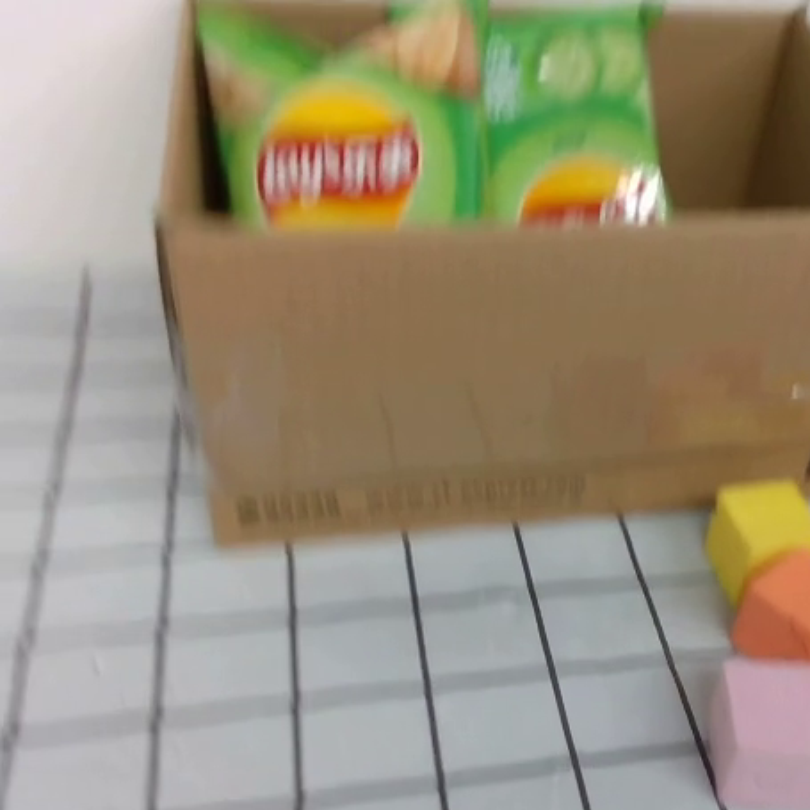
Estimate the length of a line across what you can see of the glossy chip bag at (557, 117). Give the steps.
Physical size ≈ 8.2 cm
Edge pixels: (487, 120), (653, 115)
Apparent size = √((653 - 487)² + (120 - 115)²) = 166 px
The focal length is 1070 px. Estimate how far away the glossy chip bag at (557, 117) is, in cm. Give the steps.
Depth = focal length × physical size / apparent size = 1070 × 8.2 / 166 = 52.9 cm
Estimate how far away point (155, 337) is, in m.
0.577
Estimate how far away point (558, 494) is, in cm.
48.2
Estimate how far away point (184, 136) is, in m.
0.433
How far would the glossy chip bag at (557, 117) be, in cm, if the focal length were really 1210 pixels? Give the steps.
Depth = focal length × physical size / apparent size = 1210 × 8.2 / 166 = 59.8 cm
